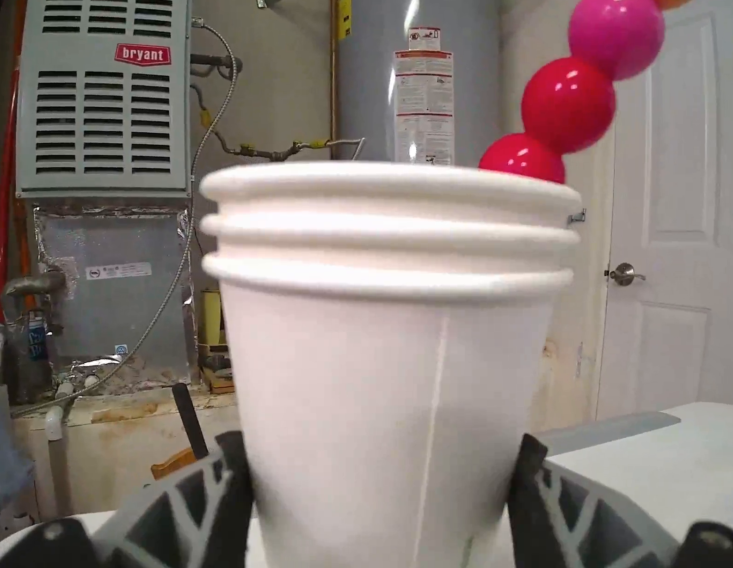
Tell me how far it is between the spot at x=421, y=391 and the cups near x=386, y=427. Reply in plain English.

Looks like 0.01 metres.

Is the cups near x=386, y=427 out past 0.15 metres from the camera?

nope

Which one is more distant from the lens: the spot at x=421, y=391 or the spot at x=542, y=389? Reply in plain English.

It would be the spot at x=542, y=389.

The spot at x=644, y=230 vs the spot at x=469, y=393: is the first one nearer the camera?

nope

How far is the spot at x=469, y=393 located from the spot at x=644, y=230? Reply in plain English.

roughly 1.46 metres

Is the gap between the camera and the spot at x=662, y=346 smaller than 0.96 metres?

nope

